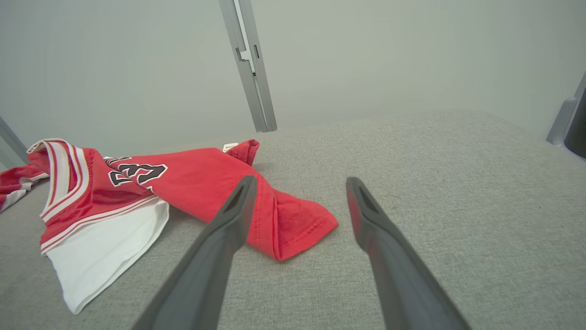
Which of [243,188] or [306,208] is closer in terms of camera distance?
[243,188]

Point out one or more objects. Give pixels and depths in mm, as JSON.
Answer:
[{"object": "garment", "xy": [206, 184], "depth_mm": 251}]

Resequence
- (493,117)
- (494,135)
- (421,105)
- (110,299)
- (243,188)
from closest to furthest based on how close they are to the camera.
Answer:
1. (243,188)
2. (110,299)
3. (494,135)
4. (493,117)
5. (421,105)

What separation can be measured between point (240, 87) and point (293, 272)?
627mm

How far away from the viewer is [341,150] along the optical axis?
0.343 meters

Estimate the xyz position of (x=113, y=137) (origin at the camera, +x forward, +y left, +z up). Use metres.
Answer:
(0.812, 0.656, 0.097)

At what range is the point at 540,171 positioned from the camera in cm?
25.3

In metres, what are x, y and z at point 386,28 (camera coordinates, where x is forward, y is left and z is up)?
(0.599, -0.250, 0.363)

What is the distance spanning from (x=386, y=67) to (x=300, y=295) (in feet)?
2.180

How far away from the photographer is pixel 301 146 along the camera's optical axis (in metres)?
0.372

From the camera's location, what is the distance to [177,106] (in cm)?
74.3

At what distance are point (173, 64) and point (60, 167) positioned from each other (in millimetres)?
466

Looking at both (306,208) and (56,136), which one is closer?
(306,208)

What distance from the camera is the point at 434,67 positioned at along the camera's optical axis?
2.125 ft

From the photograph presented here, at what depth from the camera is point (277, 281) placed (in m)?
0.191

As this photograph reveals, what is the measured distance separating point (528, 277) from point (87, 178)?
508 mm

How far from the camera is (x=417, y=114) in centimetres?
43.4

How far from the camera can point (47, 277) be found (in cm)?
22.9
